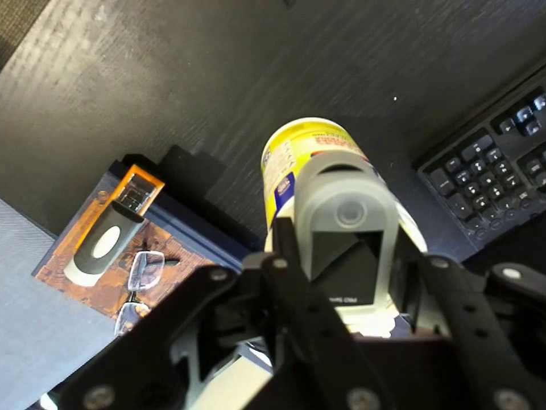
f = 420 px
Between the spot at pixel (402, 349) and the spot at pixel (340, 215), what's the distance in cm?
7.0 centimetres
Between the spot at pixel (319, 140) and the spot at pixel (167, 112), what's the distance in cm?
16.8 centimetres
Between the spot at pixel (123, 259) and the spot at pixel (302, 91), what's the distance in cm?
26.2 centimetres
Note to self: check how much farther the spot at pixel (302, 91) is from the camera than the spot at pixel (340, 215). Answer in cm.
27.7 centimetres
